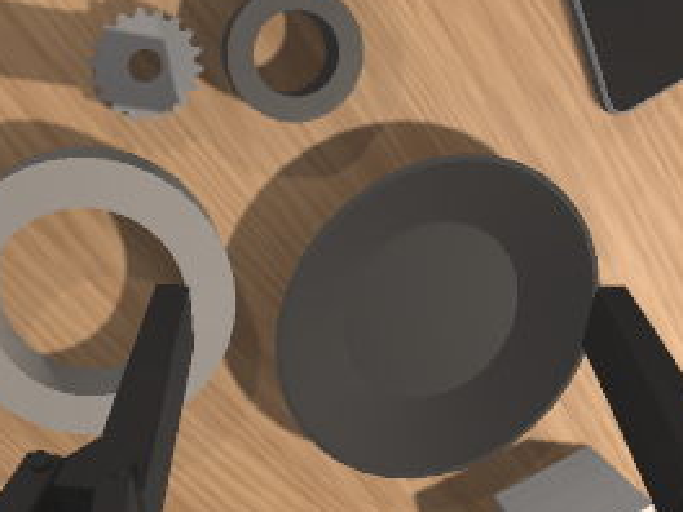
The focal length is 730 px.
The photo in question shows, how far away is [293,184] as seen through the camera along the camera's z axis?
29.1 cm

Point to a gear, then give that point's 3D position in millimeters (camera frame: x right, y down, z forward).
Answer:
(153, 89), at (-68, -59, 252)

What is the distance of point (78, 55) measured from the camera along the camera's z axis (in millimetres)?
251

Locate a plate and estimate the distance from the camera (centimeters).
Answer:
(435, 316), 32.4 centimeters

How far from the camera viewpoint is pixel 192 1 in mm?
257

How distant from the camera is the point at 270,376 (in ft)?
1.034

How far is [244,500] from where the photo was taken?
0.333 meters
